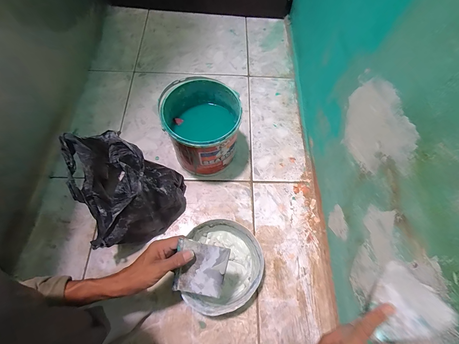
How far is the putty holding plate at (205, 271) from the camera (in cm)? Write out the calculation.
Edges: (204, 243), (194, 293)
Real size ≈ 9.3 cm
Apparent size = √((204 - 194)² + (293 - 243)²) = 51 px
Focal length ≈ 220 px
Distance from the camera = focal length × real size / apparent size = 220 × 9.3 / 51 = 40.1 cm
